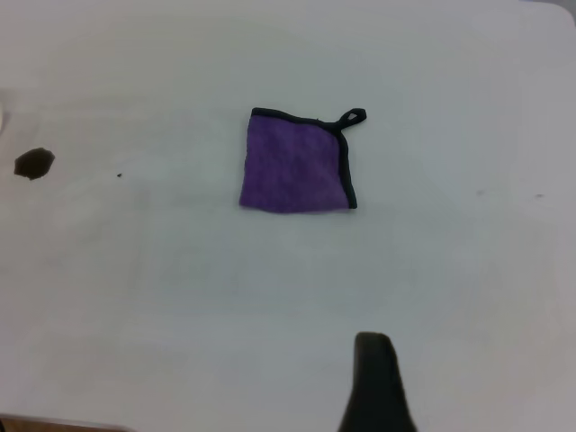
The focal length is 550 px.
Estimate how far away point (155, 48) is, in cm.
66.1
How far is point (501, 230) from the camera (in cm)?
53.6
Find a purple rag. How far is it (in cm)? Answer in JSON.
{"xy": [297, 170], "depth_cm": 55.9}
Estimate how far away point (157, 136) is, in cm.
59.4
